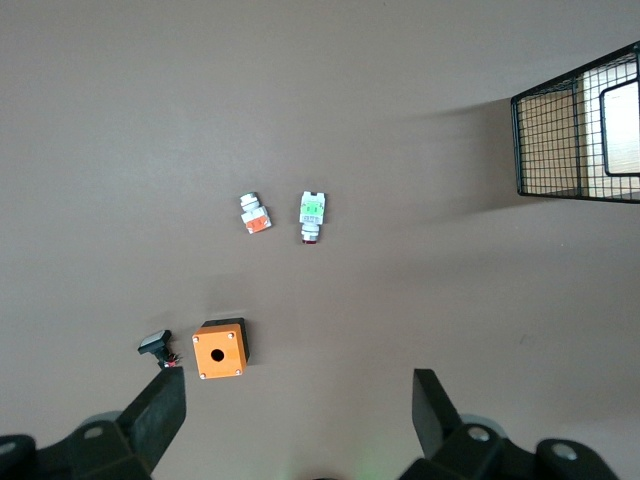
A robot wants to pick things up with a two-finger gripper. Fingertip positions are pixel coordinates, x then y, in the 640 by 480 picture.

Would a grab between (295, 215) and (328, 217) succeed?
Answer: Yes

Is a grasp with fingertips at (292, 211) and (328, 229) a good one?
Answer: Yes

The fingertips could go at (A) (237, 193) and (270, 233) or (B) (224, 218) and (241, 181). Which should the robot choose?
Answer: A

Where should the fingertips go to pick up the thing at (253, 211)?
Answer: [[239, 217], [272, 205]]

